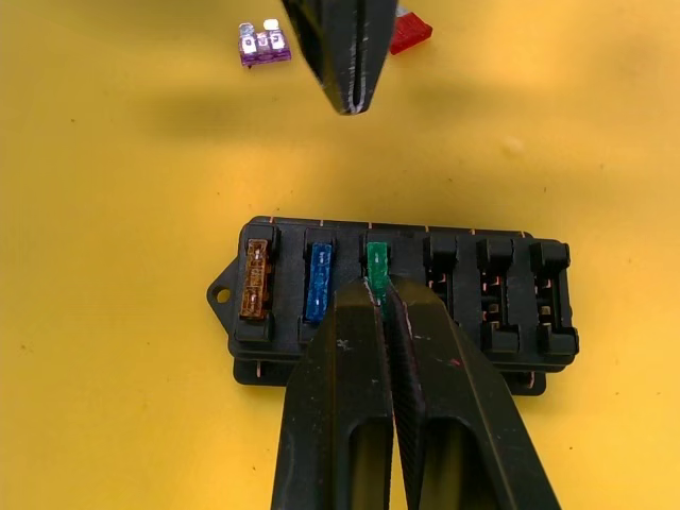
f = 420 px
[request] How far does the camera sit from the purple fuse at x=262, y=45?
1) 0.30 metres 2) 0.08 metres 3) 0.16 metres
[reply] 3
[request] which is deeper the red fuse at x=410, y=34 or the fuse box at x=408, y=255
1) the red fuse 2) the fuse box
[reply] 1
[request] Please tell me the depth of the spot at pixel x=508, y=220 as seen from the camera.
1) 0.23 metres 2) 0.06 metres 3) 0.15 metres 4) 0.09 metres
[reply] 3
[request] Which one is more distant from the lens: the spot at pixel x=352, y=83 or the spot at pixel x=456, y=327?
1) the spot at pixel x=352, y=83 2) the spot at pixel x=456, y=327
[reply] 1
